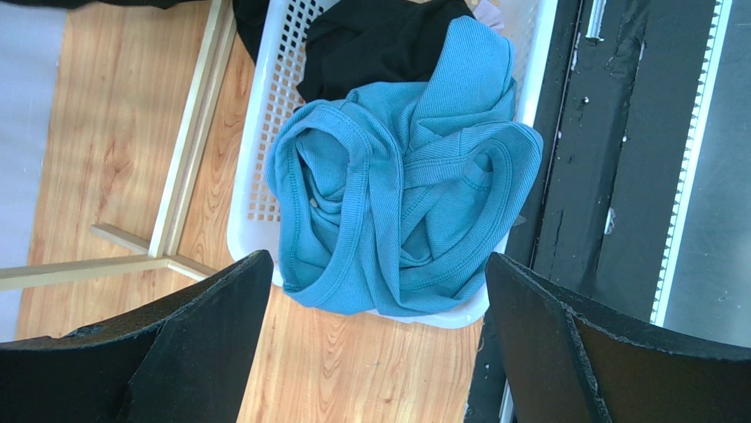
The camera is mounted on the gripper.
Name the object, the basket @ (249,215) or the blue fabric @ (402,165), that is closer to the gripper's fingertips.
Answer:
The blue fabric
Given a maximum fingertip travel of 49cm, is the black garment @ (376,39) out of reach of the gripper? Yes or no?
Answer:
No
